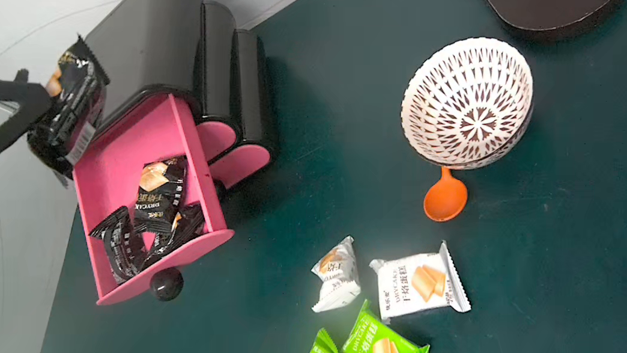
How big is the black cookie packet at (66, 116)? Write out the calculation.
Actual span ~ 7.3 cm
Edges: (48, 166), (91, 51)
Span in the image = sqrt((91 - 48)**2 + (166 - 51)**2) = 123 px
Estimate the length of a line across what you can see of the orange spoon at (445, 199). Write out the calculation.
Actual span ~ 4.1 cm
Edges: (433, 219), (457, 180)
Span in the image = sqrt((457 - 433)**2 + (219 - 180)**2) = 46 px
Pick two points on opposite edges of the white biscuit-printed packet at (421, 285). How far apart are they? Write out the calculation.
Actual span ~ 7.5 cm
Edges: (378, 297), (458, 275)
Span in the image = sqrt((458 - 378)**2 + (297 - 275)**2) = 83 px
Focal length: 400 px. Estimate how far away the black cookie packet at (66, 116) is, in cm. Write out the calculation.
Depth = focal length * actual span / span in the image = 400 * 7.3 / 123 = 23.7 cm
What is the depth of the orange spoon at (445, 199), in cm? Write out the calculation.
Depth = focal length * actual span / span in the image = 400 * 4.1 / 46 = 35.7 cm
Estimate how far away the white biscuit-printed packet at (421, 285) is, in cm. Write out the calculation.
Depth = focal length * actual span / span in the image = 400 * 7.5 / 83 = 36.1 cm
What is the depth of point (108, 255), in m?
0.44
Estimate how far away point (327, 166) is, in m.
0.47
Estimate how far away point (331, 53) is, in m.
0.54
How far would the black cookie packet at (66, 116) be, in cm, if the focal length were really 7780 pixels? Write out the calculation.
Depth = focal length * actual span / span in the image = 7780 * 7.3 / 123 = 461.7 cm
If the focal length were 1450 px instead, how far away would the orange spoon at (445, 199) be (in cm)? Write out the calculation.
Depth = focal length * actual span / span in the image = 1450 * 4.1 / 46 = 129.2 cm
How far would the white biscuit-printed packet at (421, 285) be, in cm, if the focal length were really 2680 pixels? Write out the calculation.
Depth = focal length * actual span / span in the image = 2680 * 7.5 / 83 = 242.2 cm
